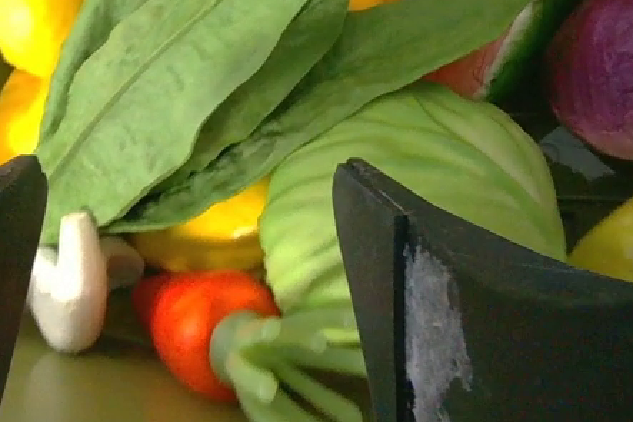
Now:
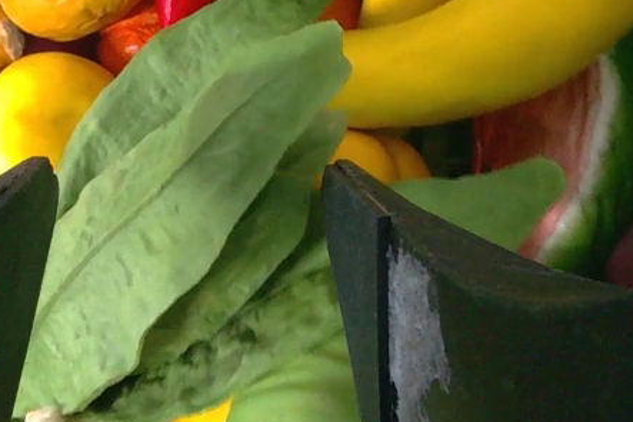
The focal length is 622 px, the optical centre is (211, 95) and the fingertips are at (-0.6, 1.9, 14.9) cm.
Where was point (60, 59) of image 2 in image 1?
out of view
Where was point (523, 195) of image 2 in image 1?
out of view
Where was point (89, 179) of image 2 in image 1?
[110, 26]
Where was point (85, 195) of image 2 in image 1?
[118, 31]
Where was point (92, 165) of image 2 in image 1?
[110, 12]
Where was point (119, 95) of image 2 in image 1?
out of view
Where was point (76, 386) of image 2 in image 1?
[120, 193]
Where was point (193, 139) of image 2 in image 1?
out of view
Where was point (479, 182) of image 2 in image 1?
out of view
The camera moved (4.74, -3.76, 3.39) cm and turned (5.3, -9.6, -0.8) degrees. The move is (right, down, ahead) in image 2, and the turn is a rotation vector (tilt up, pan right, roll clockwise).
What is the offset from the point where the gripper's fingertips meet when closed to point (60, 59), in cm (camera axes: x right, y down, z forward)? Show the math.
In image 1: out of view, so can't triangulate
Depth ≈ 25.9 cm
Right of the camera = (x − centre x) × depth / focal length = (60 − 211) × 25.9 / 622 = -6.3 cm
Down from the camera = (y − centre y) × depth / focal length = (59 − 95) × 25.9 / 622 = -1.5 cm
Offset = (right, down, depth) − fingertips = (-6.3, -1.5, 25.9) − (-0.6, 1.9, 14.9) = (-5.7, -3.4, 11.0) cm
Between the fingers? no
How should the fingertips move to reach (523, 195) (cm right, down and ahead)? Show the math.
In image 1: out of view, so can't triangulate
Depth ≈ 14.9 cm
Right of the camera = (x − centre x) × depth / focal length = (523 − 211) × 14.9 / 622 = 7.5 cm
Down from the camera = (y − centre y) × depth / focal length = (195 − 95) × 14.9 / 622 = 2.4 cm
Offset = (right, down, depth) − fingertips = (7.5, 2.4, 14.9) − (-0.6, 1.9, 14.9) = (8.1, 0.5, 0.0) cm
Between the fingers? no
